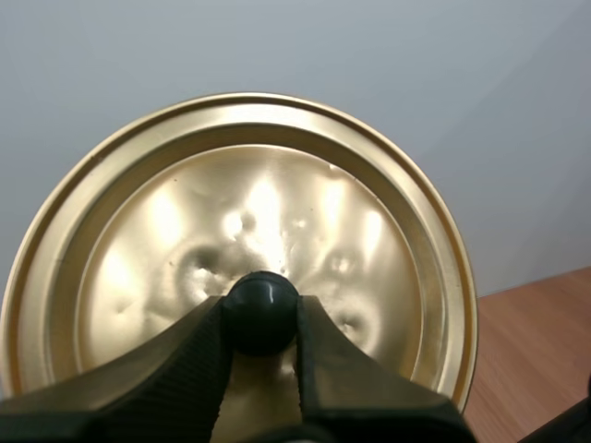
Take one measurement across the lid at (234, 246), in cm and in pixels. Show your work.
Real size ≈ 17.1 cm
Edge pixels: (23, 240), (465, 254)
Size in the image = √((465 − 23)² + (254 − 240)²) = 442 px
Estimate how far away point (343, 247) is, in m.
0.156
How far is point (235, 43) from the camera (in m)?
0.351
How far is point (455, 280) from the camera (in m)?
0.149
